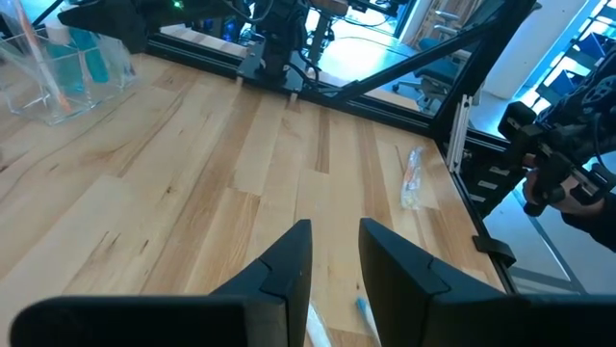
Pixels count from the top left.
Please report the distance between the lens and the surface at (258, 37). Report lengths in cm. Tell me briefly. Depth: 57.6 cm.
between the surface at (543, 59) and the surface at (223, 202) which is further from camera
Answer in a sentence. That would be the surface at (543, 59).
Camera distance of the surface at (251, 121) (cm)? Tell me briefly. Close to 50.5 cm.
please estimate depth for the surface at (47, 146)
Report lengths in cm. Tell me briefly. 34.7 cm or so.
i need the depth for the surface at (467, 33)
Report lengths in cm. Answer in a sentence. I'd say 53.1 cm.
